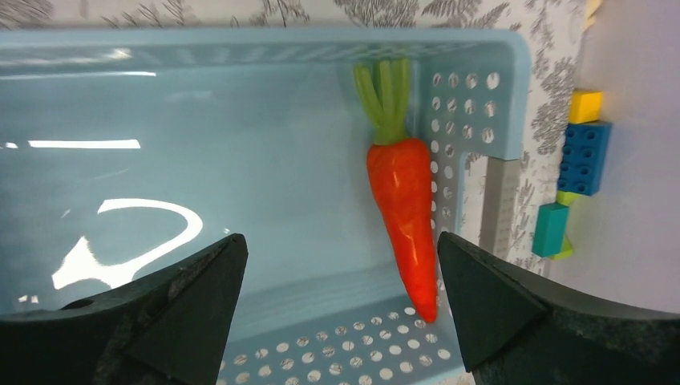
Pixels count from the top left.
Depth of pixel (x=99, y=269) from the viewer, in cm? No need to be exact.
About 21 cm.
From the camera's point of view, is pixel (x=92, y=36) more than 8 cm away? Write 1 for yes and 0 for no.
1
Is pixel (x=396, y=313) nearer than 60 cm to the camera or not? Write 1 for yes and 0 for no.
1
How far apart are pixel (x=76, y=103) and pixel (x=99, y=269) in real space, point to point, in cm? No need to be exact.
About 10 cm.
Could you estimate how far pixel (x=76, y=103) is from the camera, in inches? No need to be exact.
About 7 in.
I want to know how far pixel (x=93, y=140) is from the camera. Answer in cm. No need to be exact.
About 19 cm.
